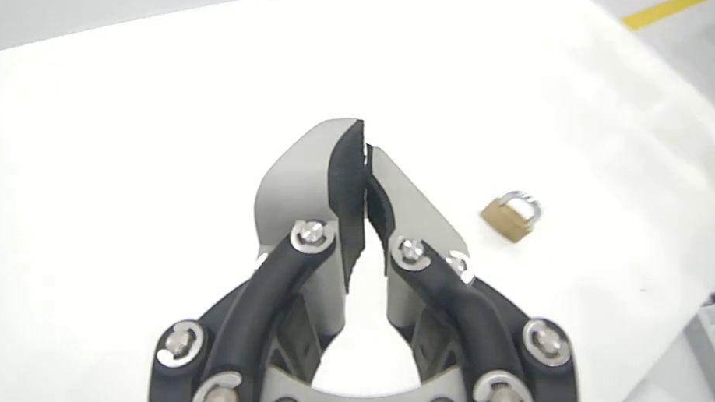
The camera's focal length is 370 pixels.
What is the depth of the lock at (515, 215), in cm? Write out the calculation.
Real span ≈ 4.3 cm
Endpoints: (498, 198), (531, 231)
Span in pixels = √((531 - 498)² + (231 - 198)²) = 47 px
Depth = focal length · real span / span in pixels = 370 · 4.3 / 47 = 33.9 cm
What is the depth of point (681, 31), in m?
2.008
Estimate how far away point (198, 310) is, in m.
0.282
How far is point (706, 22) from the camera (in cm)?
214.9
